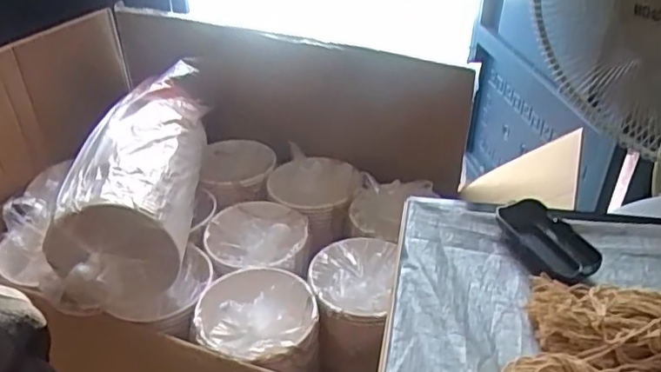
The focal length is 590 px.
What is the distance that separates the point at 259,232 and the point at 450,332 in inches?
17.76

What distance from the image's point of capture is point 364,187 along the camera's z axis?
96.7 centimetres

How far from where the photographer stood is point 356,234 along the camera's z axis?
3.015 ft

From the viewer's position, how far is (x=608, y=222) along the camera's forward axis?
630 millimetres

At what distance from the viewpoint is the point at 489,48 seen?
1571 millimetres

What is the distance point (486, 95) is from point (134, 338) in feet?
4.156

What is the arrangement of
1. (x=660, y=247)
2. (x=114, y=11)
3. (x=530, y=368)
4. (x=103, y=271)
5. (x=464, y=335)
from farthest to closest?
(x=114, y=11) > (x=103, y=271) > (x=660, y=247) > (x=464, y=335) > (x=530, y=368)

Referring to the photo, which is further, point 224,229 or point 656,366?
point 224,229

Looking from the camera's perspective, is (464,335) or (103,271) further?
(103,271)

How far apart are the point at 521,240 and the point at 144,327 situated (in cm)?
47.6

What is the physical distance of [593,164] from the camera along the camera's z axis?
1.269 m

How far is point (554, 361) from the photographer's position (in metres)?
0.453

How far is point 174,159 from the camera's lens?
2.636ft

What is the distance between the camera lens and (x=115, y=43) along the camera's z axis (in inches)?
41.96

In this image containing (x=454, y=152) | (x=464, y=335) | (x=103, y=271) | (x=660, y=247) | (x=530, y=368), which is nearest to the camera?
(x=530, y=368)

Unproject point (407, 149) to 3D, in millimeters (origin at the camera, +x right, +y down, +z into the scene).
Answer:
(181, -85, 1389)

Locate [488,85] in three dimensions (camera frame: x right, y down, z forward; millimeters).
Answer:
(444, -283, 1666)

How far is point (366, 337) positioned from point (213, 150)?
0.438 meters

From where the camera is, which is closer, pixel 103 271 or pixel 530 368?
pixel 530 368

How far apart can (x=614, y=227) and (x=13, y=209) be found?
30.94 inches

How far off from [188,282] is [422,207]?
359 mm

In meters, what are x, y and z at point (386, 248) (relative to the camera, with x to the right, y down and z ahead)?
(0.085, 0.094, 0.900)

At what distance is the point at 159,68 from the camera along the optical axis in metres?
1.155
